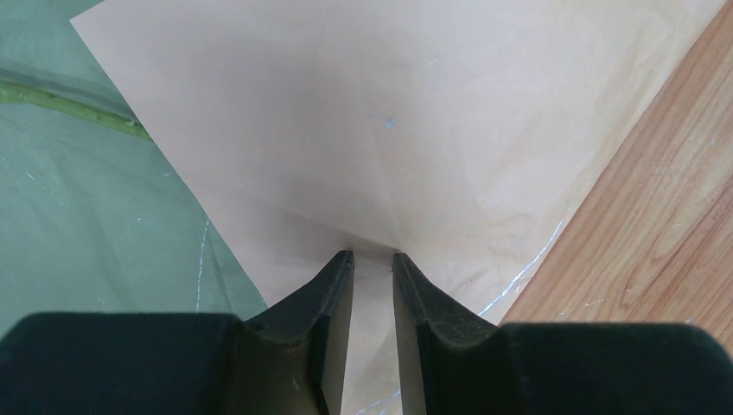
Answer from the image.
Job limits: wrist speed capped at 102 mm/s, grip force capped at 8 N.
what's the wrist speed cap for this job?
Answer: 102 mm/s
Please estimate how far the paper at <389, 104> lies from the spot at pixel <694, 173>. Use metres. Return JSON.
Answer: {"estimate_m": 0.129}
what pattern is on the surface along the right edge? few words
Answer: Light brown wood grain
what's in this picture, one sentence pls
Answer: Two black gripper fingers over a large pale sheet, with a green sheet and a green stem on the left and a wood-look surface on the right.
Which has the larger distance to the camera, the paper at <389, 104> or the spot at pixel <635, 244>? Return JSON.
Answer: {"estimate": "spot at pixel <635, 244>"}
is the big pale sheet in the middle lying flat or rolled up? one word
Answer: Flat
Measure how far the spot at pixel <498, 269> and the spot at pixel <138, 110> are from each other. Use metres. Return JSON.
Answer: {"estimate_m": 0.149}
